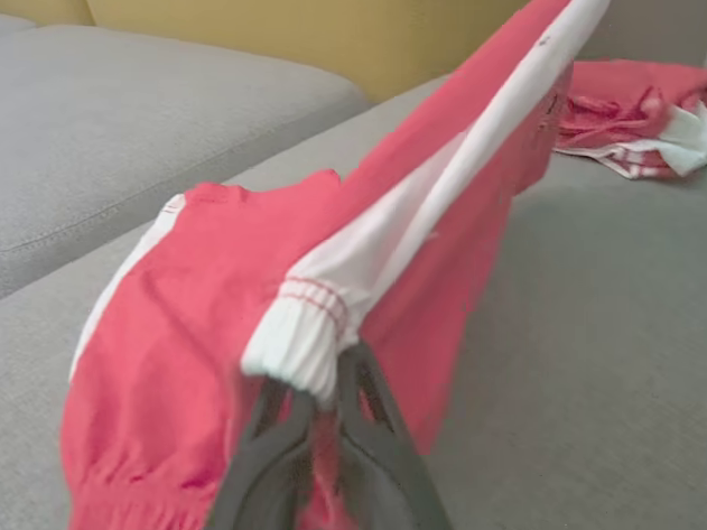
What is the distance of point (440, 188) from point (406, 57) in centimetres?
68.6

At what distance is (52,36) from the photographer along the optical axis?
1159mm

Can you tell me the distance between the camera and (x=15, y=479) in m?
0.22

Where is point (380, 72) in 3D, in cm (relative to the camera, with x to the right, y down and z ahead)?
(3.7, -27.2, 80.1)

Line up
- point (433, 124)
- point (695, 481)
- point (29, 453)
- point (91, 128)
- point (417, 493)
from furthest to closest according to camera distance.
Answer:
point (91, 128) > point (29, 453) > point (695, 481) > point (433, 124) > point (417, 493)

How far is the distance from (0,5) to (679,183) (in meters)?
2.23

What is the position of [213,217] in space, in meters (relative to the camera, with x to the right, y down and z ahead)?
(-0.097, -0.032, 0.377)

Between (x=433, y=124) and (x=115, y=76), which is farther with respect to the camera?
(x=115, y=76)

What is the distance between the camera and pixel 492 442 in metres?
0.23

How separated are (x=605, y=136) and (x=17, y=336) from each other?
40.7 centimetres

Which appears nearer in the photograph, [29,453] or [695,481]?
[695,481]

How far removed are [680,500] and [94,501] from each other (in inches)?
8.48

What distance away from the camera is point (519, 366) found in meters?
0.26

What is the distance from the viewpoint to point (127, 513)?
17.0 centimetres

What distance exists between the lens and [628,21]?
34.43 inches

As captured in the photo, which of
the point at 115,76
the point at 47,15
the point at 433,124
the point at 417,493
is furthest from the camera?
the point at 47,15

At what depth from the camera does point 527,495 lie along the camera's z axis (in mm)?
207

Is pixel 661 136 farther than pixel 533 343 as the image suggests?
Yes

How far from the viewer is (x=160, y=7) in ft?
3.79

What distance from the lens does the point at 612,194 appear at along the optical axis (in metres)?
0.37

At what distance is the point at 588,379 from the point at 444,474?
8.5 cm

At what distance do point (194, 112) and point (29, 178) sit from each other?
0.667 ft

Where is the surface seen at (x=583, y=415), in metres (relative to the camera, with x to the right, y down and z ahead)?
(0.098, 0.064, 0.234)
